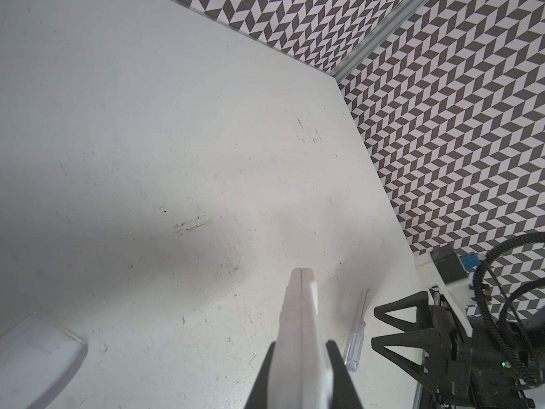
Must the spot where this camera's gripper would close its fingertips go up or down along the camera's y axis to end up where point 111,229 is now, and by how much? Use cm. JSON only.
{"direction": "up", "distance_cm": 3.8}

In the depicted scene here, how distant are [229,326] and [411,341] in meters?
0.207

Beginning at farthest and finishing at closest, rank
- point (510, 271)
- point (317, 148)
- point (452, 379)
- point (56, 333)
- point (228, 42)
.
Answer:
point (510, 271)
point (317, 148)
point (228, 42)
point (452, 379)
point (56, 333)

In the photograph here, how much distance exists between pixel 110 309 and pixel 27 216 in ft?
0.256

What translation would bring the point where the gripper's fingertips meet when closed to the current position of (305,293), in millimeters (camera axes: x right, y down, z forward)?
(5, -23, 4)

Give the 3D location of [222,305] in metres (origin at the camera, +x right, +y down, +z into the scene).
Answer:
(-0.047, 0.096, 0.226)

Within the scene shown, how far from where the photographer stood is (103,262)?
0.185 metres

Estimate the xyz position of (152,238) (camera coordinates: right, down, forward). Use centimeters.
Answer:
(-10.4, 3.0, 21.3)

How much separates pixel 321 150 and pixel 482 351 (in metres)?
0.391

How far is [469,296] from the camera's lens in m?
0.226

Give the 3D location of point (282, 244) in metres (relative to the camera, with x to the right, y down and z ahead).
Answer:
(0.018, 0.053, 0.311)

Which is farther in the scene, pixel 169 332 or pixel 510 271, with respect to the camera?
pixel 510 271

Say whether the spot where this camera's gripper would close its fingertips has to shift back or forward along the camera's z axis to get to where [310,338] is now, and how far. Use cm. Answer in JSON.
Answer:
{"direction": "back", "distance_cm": 1.8}

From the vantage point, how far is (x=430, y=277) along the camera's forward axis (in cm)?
24.4

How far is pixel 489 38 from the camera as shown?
0.516 meters

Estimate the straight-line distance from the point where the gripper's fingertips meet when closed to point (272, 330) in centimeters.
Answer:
17.6

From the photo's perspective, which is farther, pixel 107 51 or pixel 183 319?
pixel 107 51

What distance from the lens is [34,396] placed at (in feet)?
0.455

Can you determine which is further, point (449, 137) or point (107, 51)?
point (449, 137)

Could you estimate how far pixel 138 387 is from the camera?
0.165m

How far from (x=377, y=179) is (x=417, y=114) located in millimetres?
201

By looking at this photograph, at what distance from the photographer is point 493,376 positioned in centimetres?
21.8

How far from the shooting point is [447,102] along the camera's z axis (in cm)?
58.6

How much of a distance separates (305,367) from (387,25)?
805 mm

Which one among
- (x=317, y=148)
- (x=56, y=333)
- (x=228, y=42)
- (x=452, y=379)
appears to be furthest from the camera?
(x=317, y=148)

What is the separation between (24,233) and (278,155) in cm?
29.2

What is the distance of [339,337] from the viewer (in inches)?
12.19
